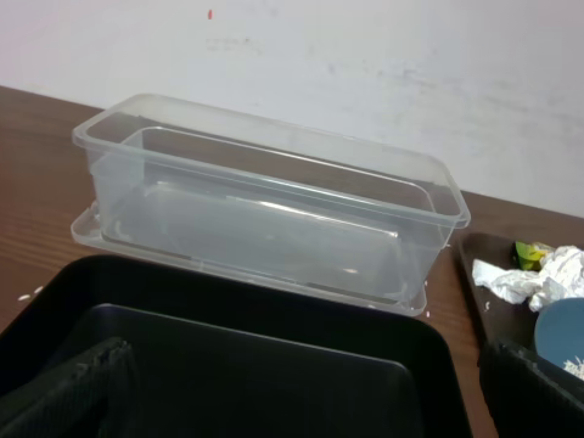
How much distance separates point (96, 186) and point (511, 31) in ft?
1.698

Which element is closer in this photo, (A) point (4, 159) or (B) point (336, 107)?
(A) point (4, 159)

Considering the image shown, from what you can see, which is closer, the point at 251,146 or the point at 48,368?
the point at 48,368

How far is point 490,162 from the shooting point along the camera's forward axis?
0.582 metres

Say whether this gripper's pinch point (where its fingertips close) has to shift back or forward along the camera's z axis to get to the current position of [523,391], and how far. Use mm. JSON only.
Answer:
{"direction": "back", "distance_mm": 19}

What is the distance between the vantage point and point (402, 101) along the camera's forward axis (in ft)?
1.816

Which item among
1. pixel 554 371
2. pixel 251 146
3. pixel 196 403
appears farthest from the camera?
pixel 251 146

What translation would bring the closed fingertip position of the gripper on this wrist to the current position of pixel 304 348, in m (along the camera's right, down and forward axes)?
(0.007, 0.063, 0.201)

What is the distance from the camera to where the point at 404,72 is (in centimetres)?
53.3

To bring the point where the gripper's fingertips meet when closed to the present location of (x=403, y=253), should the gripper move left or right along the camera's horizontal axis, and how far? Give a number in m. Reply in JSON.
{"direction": "right", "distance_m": 0.091}

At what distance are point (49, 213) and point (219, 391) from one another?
25.1 cm

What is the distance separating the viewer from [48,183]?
42.5 cm

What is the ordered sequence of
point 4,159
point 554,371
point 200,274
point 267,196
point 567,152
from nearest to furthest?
1. point 554,371
2. point 200,274
3. point 267,196
4. point 4,159
5. point 567,152

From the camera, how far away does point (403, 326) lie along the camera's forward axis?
0.285 metres

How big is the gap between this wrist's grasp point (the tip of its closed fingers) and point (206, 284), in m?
0.201

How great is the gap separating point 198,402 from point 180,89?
1.533ft

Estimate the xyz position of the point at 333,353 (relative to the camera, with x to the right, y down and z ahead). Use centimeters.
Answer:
(3.2, 10.2, 29.8)

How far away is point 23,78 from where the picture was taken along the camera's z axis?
2.003 ft

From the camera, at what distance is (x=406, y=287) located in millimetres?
353

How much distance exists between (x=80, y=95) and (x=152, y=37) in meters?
0.155

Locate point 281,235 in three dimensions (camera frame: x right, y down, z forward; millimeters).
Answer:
(-8, 14, 337)

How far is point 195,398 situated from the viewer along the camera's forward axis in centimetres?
24.9

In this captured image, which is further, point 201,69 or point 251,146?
point 201,69

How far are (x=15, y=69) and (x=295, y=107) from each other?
16.78 inches

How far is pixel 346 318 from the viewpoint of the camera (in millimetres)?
287

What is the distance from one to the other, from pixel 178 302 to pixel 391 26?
0.434 meters

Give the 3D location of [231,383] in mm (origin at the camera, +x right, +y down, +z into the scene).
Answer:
(-40, 109, 263)
